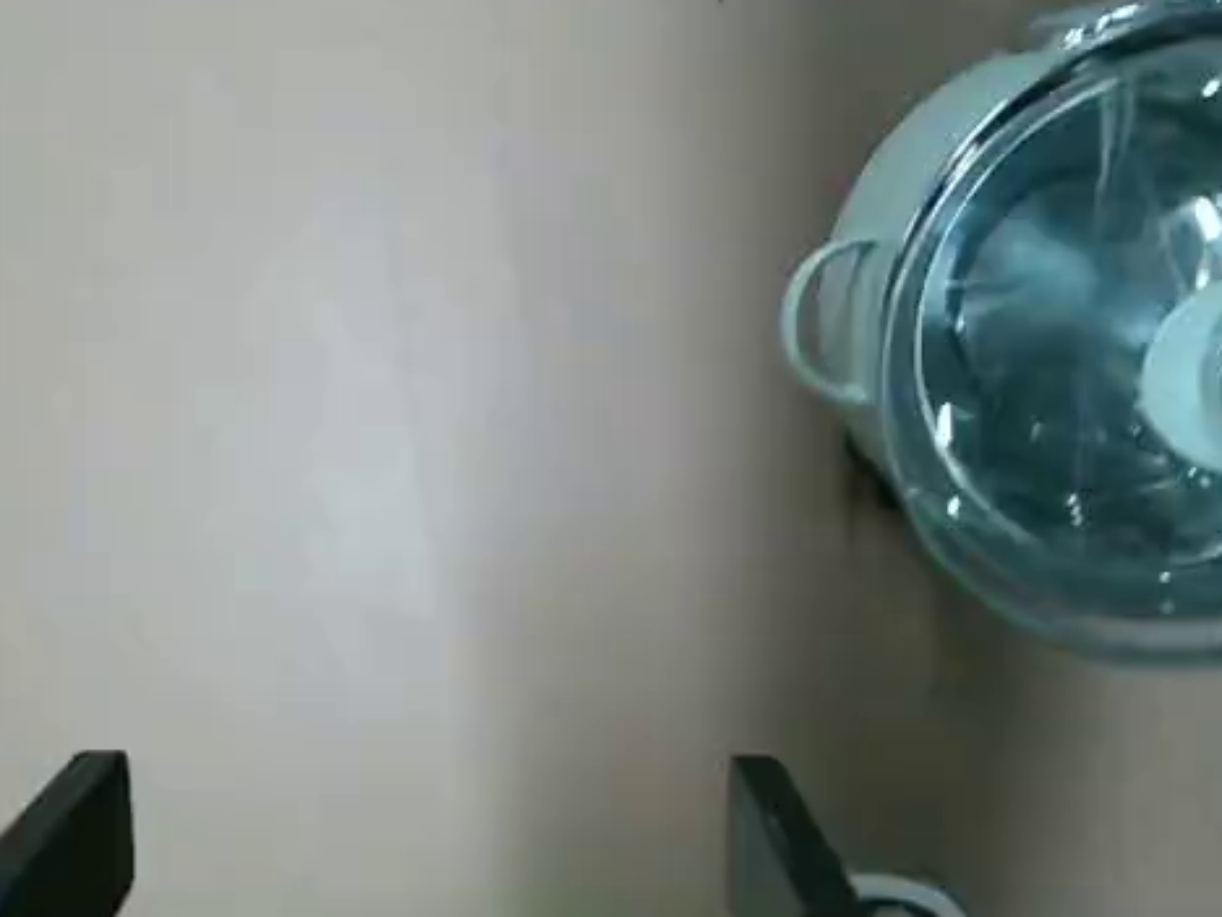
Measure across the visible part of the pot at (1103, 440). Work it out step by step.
Physical span ≈ 25.5 cm
Edge pixels: (1049, 22), (1049, 638)
Apparent span = 638 - 22 = 616 px
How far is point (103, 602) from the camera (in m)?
0.631
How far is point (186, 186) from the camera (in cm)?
55.9
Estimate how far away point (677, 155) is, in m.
0.521
